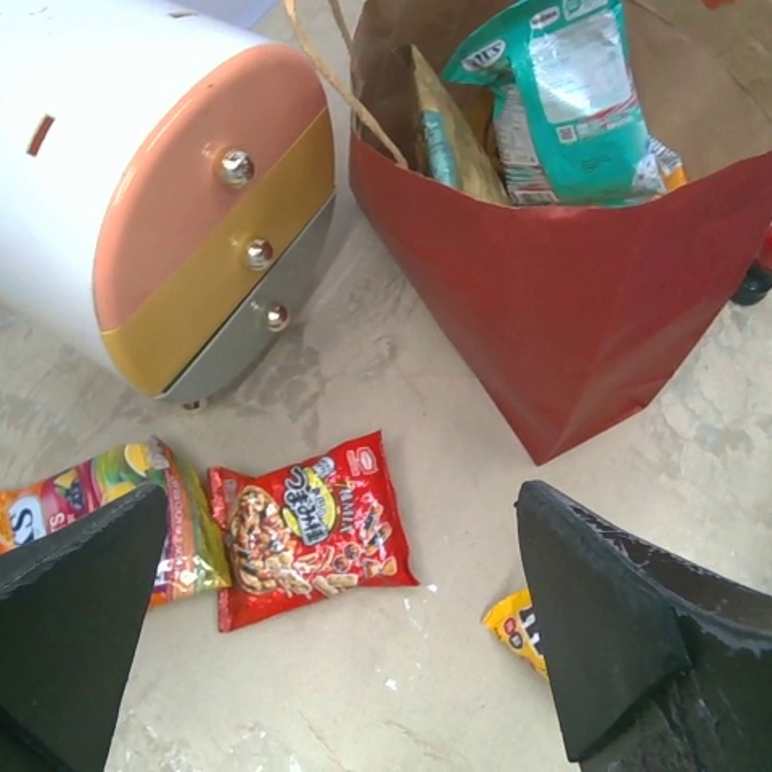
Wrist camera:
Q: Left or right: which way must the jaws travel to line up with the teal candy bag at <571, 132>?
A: right
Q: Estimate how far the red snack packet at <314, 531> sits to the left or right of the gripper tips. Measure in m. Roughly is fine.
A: left: 0.03 meters
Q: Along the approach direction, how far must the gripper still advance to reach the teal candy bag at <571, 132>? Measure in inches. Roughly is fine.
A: 14 inches
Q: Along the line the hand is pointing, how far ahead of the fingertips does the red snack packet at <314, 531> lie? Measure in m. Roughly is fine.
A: 0.14 meters
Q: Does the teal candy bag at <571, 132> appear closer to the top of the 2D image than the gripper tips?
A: yes
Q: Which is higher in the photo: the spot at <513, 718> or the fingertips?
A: the fingertips
